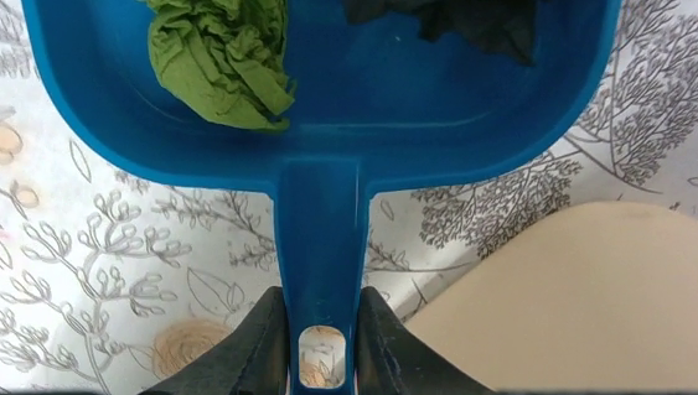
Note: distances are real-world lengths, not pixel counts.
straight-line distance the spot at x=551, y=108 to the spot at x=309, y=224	0.058 metres.
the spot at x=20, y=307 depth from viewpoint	0.187 metres.
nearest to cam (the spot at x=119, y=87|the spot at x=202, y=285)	The spot at x=119, y=87.
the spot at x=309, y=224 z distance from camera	0.122 metres.
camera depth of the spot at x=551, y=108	0.119 metres.
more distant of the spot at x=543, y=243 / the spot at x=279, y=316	The spot at x=543, y=243.
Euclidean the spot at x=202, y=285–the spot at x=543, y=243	0.122 metres.
